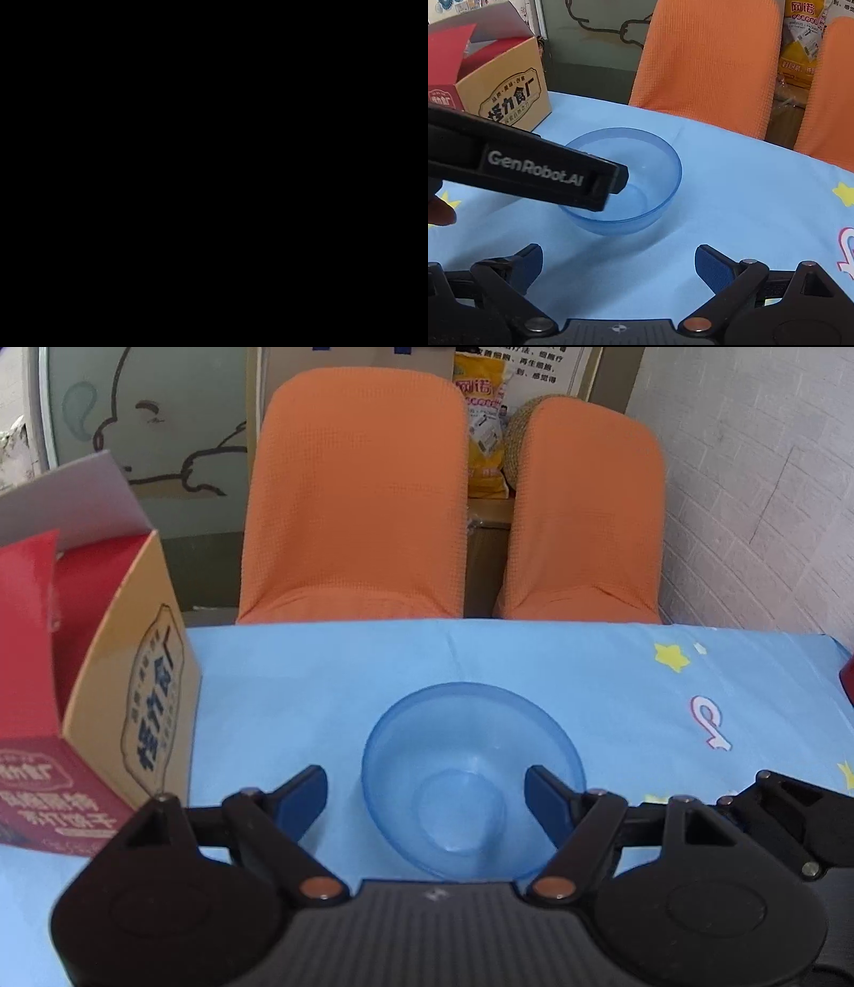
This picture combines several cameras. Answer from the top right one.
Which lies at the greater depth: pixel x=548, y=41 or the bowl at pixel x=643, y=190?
pixel x=548, y=41

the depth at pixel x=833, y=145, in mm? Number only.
577

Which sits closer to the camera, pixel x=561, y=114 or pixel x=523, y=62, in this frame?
pixel x=523, y=62

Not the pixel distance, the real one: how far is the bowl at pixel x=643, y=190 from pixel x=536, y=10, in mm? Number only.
1551

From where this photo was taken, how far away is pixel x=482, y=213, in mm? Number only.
215

